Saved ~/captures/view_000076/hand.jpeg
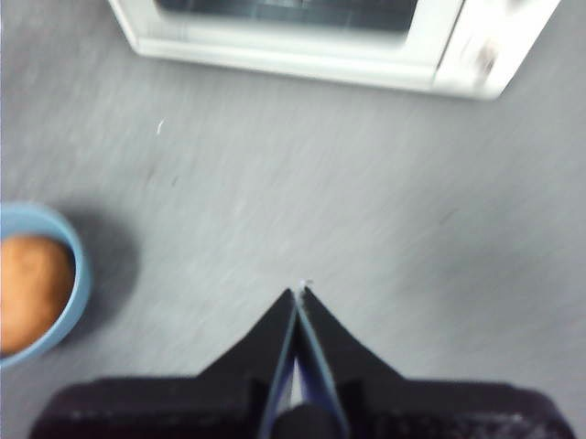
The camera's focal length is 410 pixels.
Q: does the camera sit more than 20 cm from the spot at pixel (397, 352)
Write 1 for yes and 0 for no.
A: 1
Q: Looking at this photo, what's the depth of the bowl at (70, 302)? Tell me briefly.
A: Roughly 28.9 cm.
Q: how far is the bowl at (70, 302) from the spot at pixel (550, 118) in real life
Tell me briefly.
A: Estimated: 46.8 cm.
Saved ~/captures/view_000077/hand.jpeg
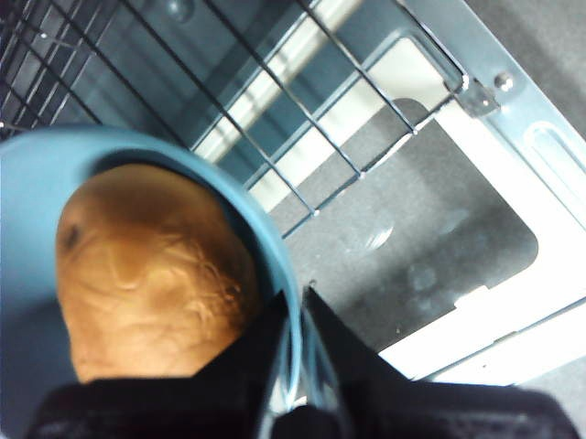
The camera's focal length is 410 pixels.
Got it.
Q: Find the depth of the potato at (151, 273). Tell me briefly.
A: Roughly 11.5 cm.
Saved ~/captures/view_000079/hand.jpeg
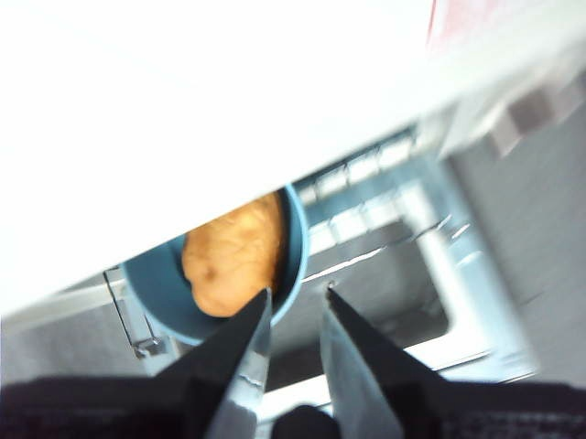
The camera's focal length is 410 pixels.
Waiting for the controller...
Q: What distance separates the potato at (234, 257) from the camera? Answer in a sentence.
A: It's roughly 23.9 cm from the lens.
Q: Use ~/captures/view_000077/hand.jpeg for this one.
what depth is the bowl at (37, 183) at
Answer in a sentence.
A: That's 14.1 cm.
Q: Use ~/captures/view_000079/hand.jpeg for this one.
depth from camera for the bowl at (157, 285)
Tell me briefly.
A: 26.1 cm.
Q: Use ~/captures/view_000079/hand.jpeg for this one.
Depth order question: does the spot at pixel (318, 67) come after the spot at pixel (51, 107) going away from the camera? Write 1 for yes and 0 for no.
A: 0
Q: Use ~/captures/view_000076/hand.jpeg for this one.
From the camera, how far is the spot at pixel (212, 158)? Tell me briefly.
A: Approximately 39.7 cm.
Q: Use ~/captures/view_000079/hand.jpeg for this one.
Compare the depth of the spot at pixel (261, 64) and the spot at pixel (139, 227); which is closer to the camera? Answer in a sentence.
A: Pretty sure it's the spot at pixel (261, 64).
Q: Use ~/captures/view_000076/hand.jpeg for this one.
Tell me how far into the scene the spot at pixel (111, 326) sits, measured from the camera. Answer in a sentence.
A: The camera is 33.3 cm from the spot at pixel (111, 326).
